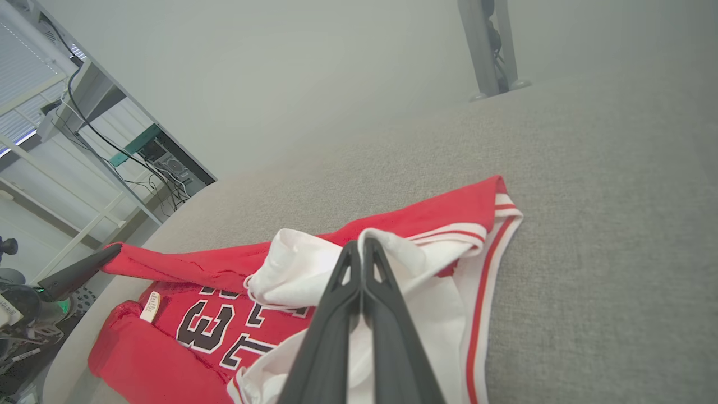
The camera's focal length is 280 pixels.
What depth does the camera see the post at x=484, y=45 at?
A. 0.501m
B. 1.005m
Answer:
A
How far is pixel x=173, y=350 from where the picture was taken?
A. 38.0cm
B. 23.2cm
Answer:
B
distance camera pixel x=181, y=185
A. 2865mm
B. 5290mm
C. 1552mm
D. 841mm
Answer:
C
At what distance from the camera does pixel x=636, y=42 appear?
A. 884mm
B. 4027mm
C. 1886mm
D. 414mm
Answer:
D
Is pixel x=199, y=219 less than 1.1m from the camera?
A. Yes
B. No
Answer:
A
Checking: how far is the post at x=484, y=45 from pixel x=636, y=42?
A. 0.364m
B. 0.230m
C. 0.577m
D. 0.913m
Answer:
B
